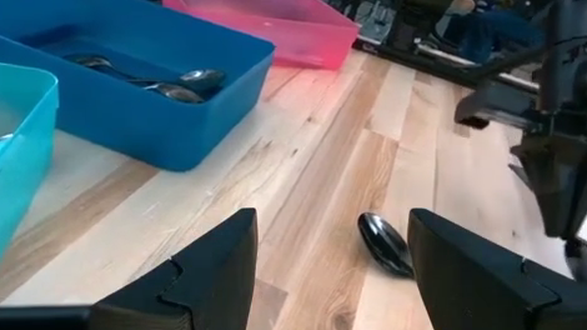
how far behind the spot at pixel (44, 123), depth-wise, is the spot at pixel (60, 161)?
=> 52 mm
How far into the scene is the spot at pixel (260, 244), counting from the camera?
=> 278 mm
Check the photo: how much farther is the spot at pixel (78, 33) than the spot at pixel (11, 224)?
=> 234 mm
